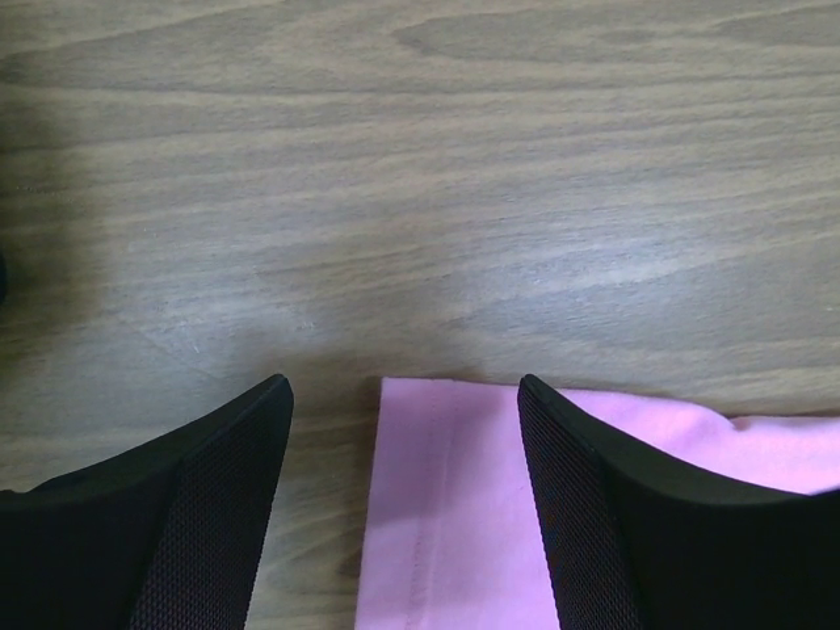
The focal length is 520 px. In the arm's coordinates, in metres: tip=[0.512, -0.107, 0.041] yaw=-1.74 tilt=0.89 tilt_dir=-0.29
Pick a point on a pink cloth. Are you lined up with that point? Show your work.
Pink cloth: at (453, 561)
Going straight down, the gripper lands at: (395, 379)
Offset right in the image ≈ 0.020 m
Offset up in the image ≈ -0.063 m
Image right, in the arm's axes = (cos(yaw), sin(yaw)) = (cos(-1.74), sin(-1.74)) = (-0.168, -0.986)
Image up, in the arm's axes = (-sin(yaw), cos(yaw)) = (0.986, -0.168)
Move = offset right × image right + offset up × image up = 0.020 × (-0.168, -0.986) + (-0.063) × (0.986, -0.168) = (-0.065, -0.009) m
Target = tip + move = (0.512, -0.107) + (-0.065, -0.009) = (0.447, -0.116) m
Length of the move = √((-0.065)² + (-0.009)²) = 0.066 m
Lined up (within 0.02 m)? 0.066 ≥ 0.02, so no
